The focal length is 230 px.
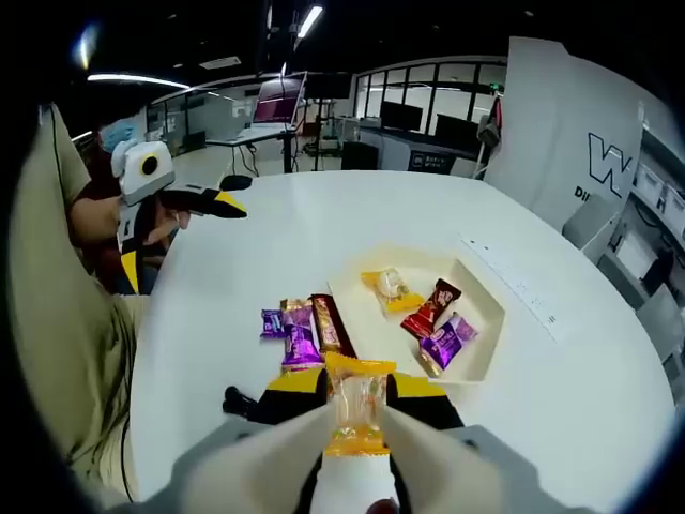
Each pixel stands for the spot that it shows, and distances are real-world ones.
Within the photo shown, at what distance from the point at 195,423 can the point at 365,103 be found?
622.9cm

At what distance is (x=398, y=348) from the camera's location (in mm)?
224

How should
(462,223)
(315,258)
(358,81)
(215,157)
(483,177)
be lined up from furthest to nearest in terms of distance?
1. (358,81)
2. (215,157)
3. (483,177)
4. (462,223)
5. (315,258)

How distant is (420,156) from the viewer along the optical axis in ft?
6.43

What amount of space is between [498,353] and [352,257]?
25.0 centimetres

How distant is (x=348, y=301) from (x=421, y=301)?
0.09m

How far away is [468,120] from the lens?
2617 millimetres

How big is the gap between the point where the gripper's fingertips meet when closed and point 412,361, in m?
0.11

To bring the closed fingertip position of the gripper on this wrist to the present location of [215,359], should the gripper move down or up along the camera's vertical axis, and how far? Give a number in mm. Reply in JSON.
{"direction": "down", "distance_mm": 40}

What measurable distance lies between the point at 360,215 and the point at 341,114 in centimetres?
536.5

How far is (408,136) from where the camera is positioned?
2153mm

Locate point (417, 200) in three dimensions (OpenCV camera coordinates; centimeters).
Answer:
(17.4, -18.0, 56.3)

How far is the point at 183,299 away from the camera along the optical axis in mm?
245

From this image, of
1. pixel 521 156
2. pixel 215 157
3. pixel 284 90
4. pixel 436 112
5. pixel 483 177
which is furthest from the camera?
pixel 215 157

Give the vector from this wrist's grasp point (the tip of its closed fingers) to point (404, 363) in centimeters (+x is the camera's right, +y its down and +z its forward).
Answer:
(4.1, 4.0, 8.2)

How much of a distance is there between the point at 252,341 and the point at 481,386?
0.836 feet

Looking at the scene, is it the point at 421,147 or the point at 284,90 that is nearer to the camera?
the point at 284,90

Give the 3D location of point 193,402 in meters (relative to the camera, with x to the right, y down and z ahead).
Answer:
(-0.155, 0.130, 0.150)

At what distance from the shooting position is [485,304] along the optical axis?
259 mm

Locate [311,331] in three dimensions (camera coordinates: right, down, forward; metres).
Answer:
(-0.042, 0.065, 0.227)

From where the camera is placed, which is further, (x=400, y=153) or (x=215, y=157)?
(x=215, y=157)

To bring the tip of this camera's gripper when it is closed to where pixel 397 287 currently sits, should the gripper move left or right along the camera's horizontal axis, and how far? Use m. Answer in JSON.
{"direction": "right", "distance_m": 0.043}

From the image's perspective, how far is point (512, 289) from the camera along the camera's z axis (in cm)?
32.1

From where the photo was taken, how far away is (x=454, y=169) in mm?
2092

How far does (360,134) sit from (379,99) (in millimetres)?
2937

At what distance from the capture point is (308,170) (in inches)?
121.29

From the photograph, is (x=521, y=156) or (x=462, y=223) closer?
(x=462, y=223)
